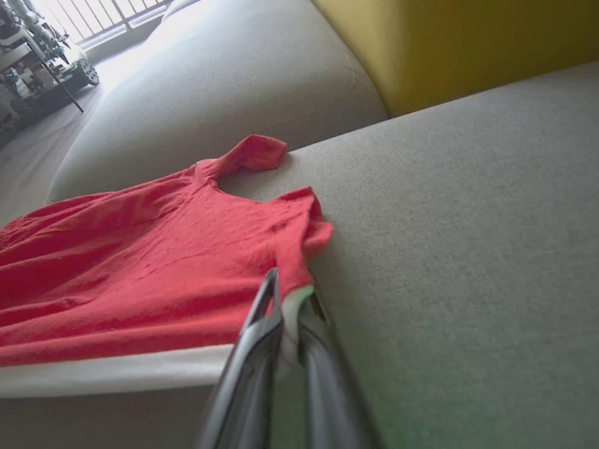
Operator: Please tell me the depth of the point at (x=222, y=193) as seen from the camera. Report lengths in cm. Answer in JSON.
Robot: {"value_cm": 23.4}
Operator: Which is closer to where the photo was taken from, the point at (x=146, y=407) or the point at (x=105, y=235)? Answer in JSON.
Robot: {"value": "point at (x=146, y=407)"}
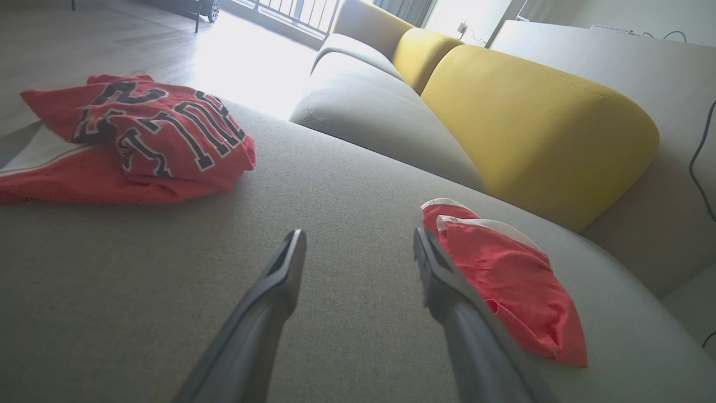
Operator: Please tell me the depth of the point at (x=105, y=214) as seen from the camera. Report lengths in cm. Answer in JSON.
Robot: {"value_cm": 19.8}
Operator: Which is closer to where the photo was taken from, the point at (x=93, y=165) or the point at (x=315, y=27)? Answer in JSON.
Robot: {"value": "point at (x=93, y=165)"}
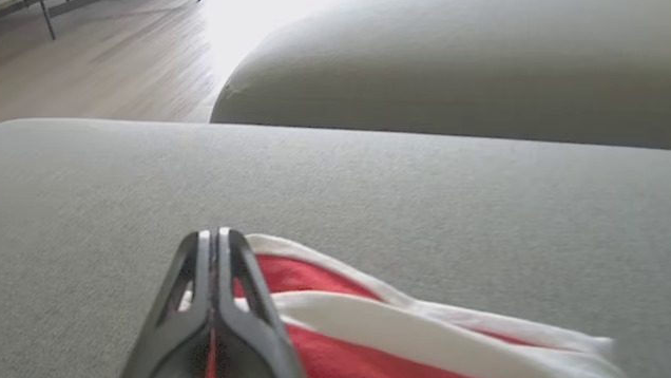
Operator: Please tell me the depth of the point at (x=572, y=344) as seen from the camera. Report lengths in cm. Answer in JSON.
Robot: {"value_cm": 20.0}
Operator: Which is closer to where the photo was taken from, the point at (x=361, y=148) or the point at (x=557, y=49)? Answer in JSON.
Robot: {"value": "point at (x=361, y=148)"}
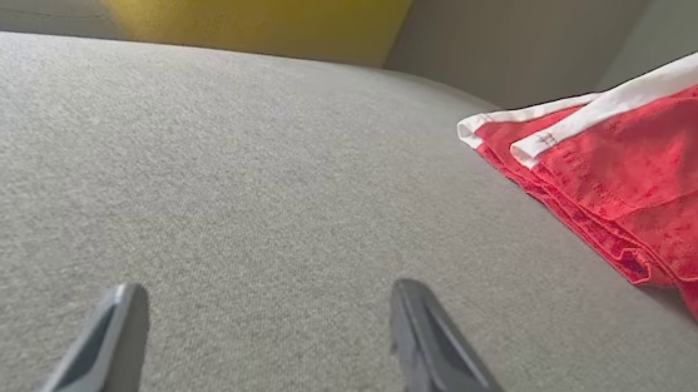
Operator: Please tell me the depth of the point at (x=496, y=167) as seen from the camera. Report lengths in cm. Answer in JSON.
Robot: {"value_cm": 41.9}
Operator: Which is closer to where the photo was taken from, the point at (x=565, y=72) or the point at (x=379, y=155)? Answer in JSON.
Robot: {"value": "point at (x=379, y=155)"}
